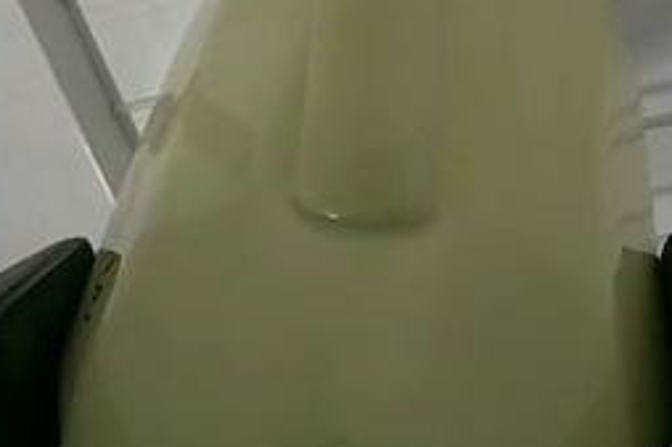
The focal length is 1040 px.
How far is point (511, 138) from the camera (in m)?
0.131
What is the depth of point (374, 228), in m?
0.117
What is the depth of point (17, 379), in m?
0.119
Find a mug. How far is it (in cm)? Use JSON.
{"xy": [363, 432], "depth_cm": 10.3}
